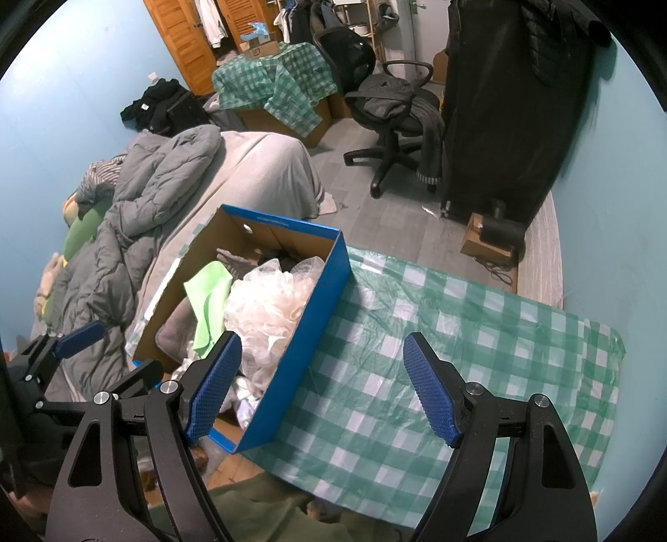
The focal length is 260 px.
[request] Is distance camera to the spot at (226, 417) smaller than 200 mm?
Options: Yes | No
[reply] No
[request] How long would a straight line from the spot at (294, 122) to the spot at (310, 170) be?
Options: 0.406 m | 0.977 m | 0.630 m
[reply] 0.406 m
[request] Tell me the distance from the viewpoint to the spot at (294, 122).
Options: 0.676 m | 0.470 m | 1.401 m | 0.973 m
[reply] 1.401 m
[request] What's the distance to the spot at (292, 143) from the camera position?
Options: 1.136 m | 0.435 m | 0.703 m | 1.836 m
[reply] 1.136 m
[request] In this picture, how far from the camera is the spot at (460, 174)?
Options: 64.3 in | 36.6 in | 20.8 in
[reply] 36.6 in
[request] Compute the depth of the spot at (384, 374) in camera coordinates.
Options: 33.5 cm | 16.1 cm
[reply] 33.5 cm
